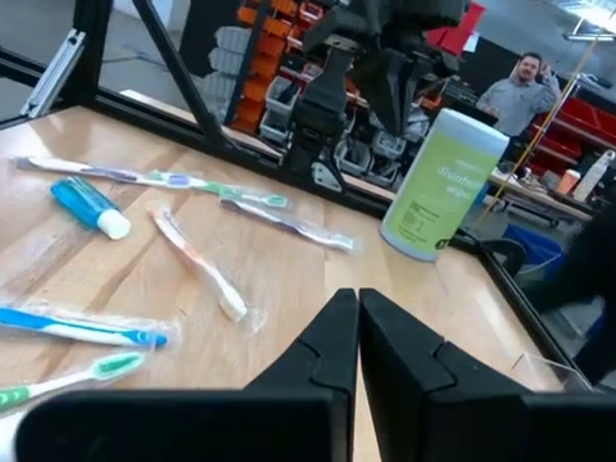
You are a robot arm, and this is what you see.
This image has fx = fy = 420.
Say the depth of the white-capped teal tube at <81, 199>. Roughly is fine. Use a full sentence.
The white-capped teal tube at <81, 199> is at a depth of 40 cm.
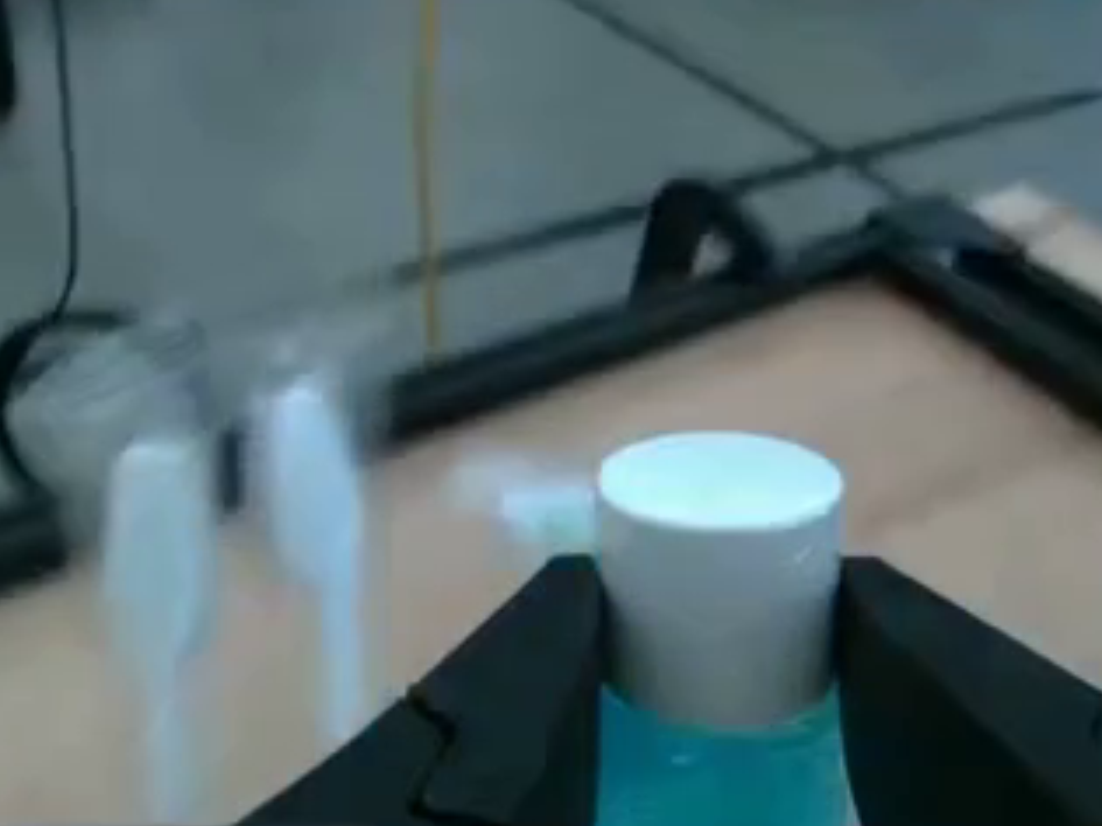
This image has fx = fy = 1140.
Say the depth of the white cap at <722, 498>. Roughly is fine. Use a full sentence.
The white cap at <722, 498> is at a depth of 10 cm.
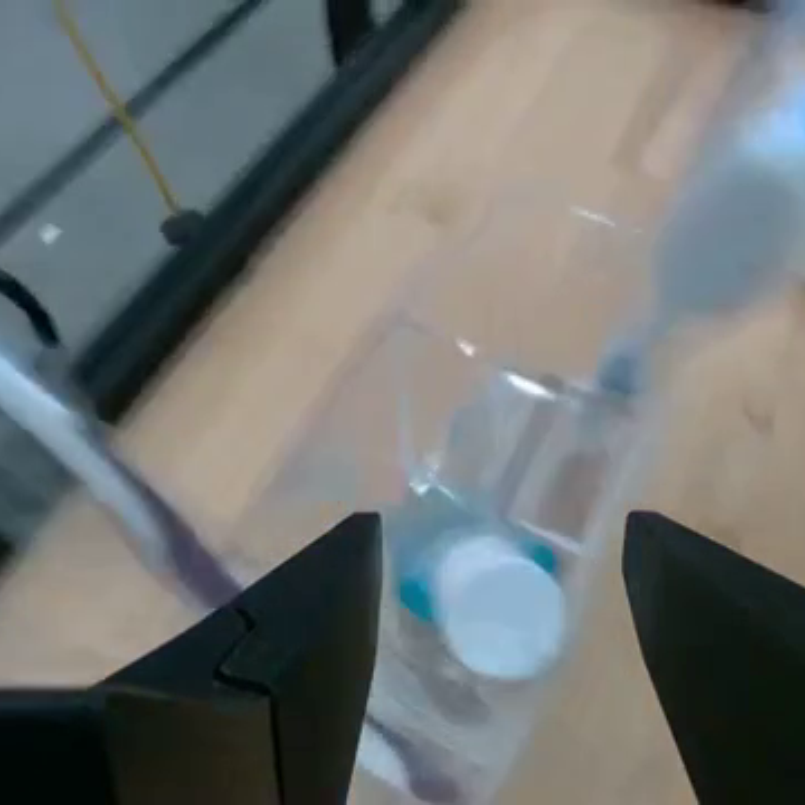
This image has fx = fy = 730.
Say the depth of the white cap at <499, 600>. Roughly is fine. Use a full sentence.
The white cap at <499, 600> is at a depth of 13 cm.
